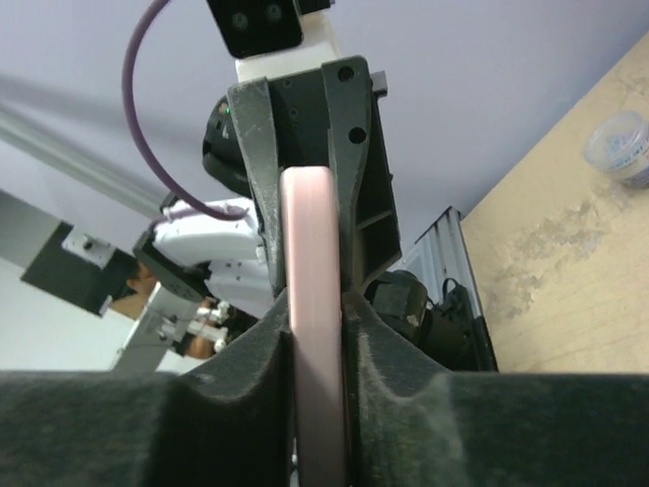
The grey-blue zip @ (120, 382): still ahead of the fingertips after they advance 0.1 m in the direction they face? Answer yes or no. No grey-blue zip in this image.
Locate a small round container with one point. (630, 148)
